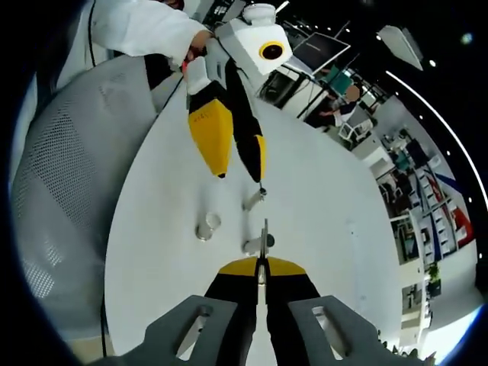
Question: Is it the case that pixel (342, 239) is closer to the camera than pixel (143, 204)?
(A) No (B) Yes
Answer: A

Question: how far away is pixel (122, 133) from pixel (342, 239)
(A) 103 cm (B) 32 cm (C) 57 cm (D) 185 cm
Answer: C

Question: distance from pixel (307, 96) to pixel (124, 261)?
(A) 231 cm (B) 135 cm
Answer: A

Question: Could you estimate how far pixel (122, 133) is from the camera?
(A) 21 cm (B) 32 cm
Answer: A

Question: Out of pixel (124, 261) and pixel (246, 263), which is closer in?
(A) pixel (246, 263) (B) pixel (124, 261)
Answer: A

